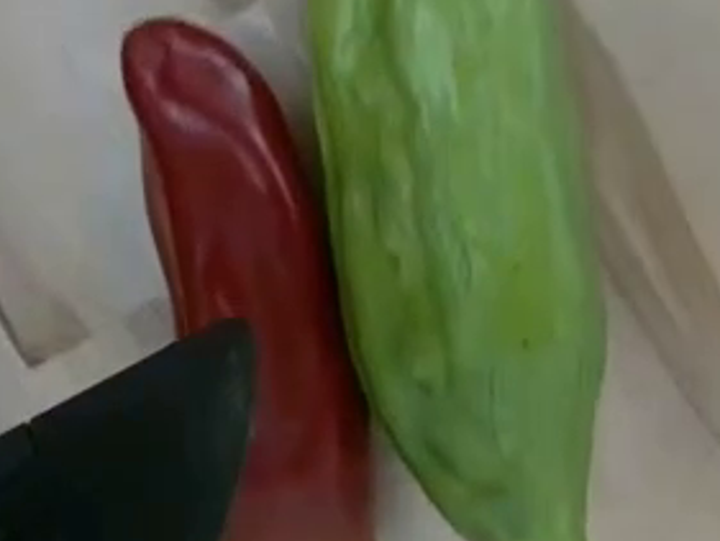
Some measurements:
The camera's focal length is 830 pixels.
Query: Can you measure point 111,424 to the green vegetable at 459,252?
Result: 71mm.
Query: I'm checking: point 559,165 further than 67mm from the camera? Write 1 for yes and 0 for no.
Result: 1
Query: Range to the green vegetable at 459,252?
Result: 135mm.
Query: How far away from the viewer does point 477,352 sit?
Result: 138mm.
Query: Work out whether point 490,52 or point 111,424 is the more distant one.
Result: Point 490,52.
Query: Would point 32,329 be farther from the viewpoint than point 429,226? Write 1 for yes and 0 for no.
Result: 1
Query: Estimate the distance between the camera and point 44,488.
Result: 68mm.
